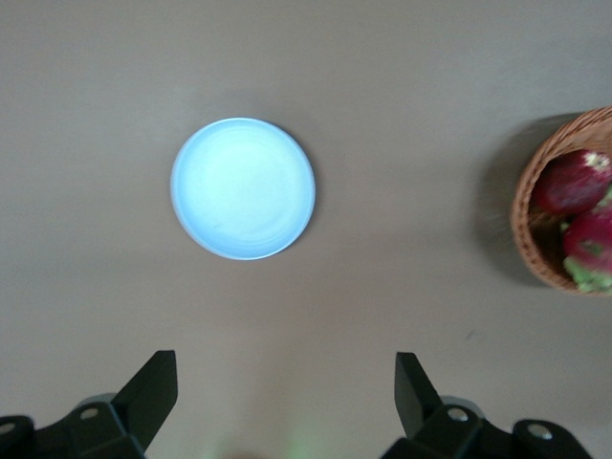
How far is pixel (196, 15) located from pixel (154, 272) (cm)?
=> 37.3cm
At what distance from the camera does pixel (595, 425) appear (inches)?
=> 24.1in
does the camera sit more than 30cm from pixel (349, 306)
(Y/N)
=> Y
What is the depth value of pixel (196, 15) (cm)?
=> 48.5cm
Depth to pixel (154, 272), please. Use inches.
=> 22.9in
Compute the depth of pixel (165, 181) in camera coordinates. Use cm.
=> 54.3cm
